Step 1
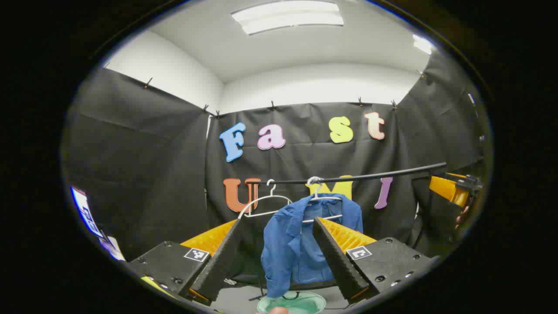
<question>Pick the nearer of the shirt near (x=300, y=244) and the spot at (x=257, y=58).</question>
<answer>the shirt near (x=300, y=244)</answer>
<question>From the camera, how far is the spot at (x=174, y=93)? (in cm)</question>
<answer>125.9 cm</answer>
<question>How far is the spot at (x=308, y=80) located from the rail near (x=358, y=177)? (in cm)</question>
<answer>207.9 cm</answer>
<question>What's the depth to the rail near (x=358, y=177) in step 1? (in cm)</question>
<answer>38.3 cm</answer>
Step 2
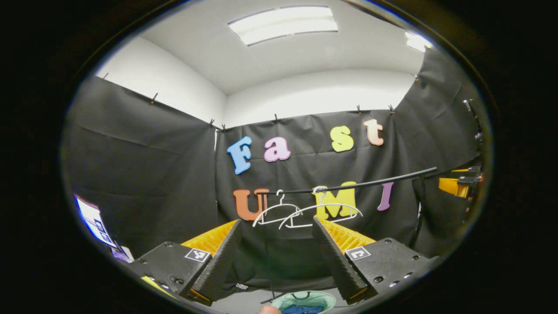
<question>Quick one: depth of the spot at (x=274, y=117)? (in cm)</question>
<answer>130.3 cm</answer>
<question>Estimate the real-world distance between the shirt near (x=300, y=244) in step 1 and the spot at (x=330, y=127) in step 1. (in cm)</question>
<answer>91.0 cm</answer>
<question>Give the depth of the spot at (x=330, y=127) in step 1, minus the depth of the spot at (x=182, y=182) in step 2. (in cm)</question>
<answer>18.6 cm</answer>
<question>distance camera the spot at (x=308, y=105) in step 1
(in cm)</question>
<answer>109.8 cm</answer>
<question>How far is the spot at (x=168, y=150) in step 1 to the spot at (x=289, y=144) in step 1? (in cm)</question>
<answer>87.6 cm</answer>
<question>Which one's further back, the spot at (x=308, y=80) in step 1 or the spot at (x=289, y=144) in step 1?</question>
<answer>the spot at (x=308, y=80) in step 1</answer>
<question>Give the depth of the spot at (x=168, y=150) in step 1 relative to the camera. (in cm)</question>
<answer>73.0 cm</answer>
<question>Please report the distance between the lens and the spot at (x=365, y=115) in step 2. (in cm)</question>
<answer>106.2 cm</answer>
